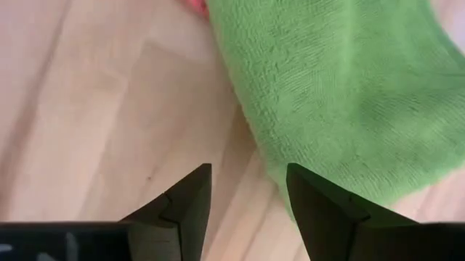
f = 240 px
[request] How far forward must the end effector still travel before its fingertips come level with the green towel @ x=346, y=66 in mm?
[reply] 60 mm.
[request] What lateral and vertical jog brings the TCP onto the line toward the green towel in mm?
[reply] Right 64 mm and up 42 mm.
